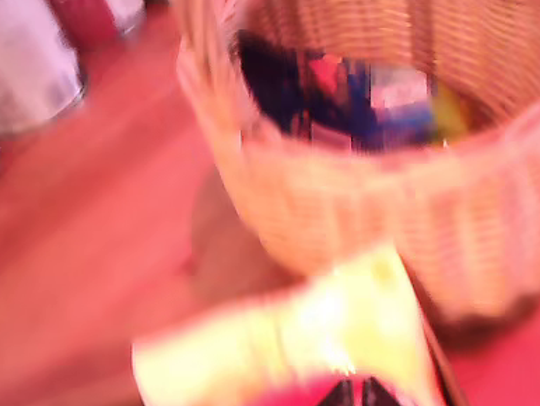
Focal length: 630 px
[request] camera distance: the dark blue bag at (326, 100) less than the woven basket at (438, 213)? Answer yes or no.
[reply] No
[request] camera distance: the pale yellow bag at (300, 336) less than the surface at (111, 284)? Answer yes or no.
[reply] Yes
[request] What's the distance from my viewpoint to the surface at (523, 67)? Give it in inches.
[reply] ~12.9 inches
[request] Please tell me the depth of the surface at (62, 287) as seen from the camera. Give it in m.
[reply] ~0.407 meters
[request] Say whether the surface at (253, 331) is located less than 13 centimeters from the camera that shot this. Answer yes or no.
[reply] No
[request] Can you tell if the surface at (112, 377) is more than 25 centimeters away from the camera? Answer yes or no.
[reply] Yes
